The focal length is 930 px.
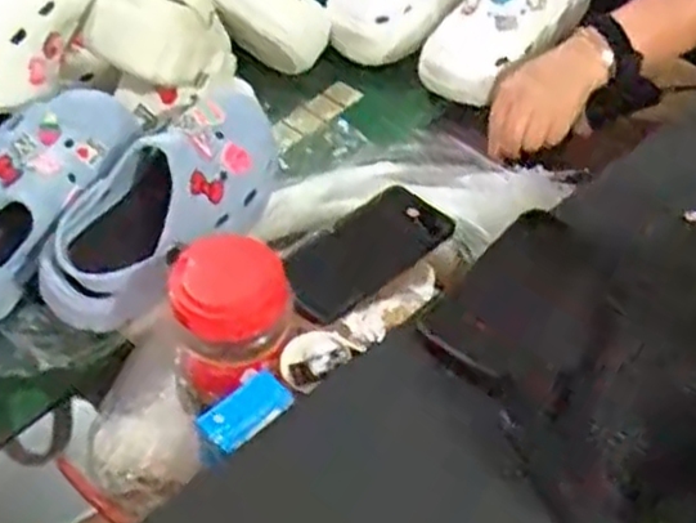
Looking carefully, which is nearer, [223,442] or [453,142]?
[223,442]

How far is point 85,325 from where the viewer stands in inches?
29.77

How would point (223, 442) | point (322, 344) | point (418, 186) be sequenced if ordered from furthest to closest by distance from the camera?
point (418, 186) > point (322, 344) > point (223, 442)

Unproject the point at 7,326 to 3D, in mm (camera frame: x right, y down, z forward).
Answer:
(-293, 56, 789)

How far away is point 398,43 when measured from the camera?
1.040m

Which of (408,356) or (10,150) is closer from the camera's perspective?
(408,356)

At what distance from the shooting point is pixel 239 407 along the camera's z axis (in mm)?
642

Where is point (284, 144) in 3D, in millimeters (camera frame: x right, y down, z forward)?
(-64, -118, 953)

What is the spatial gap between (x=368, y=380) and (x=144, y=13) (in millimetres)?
386

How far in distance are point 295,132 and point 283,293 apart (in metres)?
0.340

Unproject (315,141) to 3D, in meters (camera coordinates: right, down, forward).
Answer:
(-0.033, -0.122, 0.959)

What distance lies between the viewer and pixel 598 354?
2.150ft

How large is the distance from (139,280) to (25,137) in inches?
6.16

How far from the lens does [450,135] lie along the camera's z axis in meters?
0.955

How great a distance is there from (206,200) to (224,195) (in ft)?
0.055

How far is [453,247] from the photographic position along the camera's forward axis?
0.797m

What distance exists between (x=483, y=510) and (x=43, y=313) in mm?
403

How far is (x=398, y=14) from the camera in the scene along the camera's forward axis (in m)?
1.027

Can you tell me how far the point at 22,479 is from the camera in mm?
728

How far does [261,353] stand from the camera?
70.7 centimetres

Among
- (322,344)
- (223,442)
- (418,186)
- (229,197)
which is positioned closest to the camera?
(223,442)

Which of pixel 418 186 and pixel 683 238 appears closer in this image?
pixel 683 238

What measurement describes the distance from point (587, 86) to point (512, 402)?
0.381 metres
